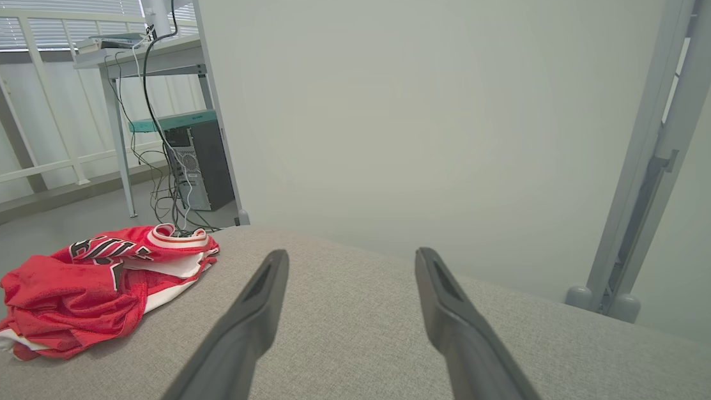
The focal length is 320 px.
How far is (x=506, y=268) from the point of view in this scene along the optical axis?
2.139 ft

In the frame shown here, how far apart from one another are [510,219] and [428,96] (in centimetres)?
28.7

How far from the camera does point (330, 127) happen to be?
0.775 metres

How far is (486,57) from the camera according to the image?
56.4 centimetres

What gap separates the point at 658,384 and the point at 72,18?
3099 mm

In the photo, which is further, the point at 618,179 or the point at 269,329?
the point at 618,179

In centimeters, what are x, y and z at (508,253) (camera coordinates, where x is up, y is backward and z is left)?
(-10.9, -64.2, -31.2)

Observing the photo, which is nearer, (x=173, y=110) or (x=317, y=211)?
(x=317, y=211)

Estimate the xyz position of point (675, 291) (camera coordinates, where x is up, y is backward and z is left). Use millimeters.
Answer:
(-155, -515, -546)

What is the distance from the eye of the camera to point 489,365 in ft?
0.205

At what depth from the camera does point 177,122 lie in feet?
5.033

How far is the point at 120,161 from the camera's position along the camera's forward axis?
1.637 m

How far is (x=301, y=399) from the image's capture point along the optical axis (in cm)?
24.2

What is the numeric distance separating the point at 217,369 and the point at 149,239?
1.457 feet

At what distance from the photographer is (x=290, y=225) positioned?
37.87 inches

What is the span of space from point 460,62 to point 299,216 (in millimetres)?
577

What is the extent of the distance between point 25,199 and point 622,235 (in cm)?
300.7

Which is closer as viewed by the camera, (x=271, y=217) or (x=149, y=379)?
(x=149, y=379)

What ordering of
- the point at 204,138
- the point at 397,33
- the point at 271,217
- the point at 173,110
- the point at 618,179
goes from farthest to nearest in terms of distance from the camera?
the point at 173,110
the point at 204,138
the point at 271,217
the point at 397,33
the point at 618,179

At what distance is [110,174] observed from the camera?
7.702 ft

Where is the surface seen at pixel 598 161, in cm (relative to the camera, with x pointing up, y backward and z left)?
(6.2, -52.1, -39.5)

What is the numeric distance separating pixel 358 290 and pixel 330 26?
56.9 cm

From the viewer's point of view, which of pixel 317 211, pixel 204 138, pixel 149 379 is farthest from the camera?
pixel 204 138
